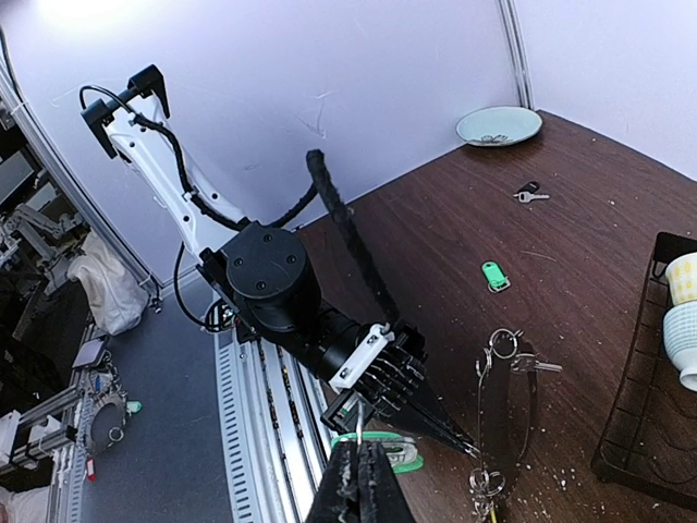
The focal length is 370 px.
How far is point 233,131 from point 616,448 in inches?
30.60

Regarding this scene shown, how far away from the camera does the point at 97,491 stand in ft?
1.39

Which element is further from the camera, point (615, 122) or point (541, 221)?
point (615, 122)

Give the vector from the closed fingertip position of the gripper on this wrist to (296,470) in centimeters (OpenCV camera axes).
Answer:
(-6.8, 19.2, 29.0)

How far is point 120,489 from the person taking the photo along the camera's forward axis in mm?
418

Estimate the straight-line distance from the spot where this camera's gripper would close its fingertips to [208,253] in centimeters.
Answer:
26.2

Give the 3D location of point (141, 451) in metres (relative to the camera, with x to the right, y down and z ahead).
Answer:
(-0.335, 0.304, 0.463)

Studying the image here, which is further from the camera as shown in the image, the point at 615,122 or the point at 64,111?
the point at 615,122

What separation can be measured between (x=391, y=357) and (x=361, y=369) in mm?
20

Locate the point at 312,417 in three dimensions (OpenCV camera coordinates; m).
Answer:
(-0.052, 0.198, 0.431)

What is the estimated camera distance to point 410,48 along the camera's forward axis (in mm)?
687

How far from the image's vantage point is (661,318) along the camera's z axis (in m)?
0.33

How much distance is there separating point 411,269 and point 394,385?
0.38 metres

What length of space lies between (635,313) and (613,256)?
0.321 ft

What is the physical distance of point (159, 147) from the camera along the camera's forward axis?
0.987 ft

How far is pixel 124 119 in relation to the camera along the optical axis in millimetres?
288

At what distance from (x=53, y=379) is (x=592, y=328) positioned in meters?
2.47

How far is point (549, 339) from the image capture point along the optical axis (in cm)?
38.7

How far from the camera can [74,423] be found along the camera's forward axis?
55.9 centimetres

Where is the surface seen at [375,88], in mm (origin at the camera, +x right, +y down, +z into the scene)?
(45, -354, 718)

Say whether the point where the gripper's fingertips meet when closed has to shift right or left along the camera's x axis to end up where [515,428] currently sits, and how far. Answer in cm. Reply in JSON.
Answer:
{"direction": "right", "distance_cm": 16.6}

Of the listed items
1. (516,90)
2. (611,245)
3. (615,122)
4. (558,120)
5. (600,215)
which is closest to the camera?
(611,245)

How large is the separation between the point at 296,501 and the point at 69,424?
57.7cm

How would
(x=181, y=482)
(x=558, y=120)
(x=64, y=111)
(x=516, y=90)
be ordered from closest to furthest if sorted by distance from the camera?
(x=181, y=482) < (x=64, y=111) < (x=558, y=120) < (x=516, y=90)

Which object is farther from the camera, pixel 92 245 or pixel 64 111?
pixel 92 245

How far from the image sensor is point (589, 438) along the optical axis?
0.945ft

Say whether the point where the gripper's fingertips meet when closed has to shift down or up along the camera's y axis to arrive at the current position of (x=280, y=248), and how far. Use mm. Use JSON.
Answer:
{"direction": "up", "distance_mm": 61}
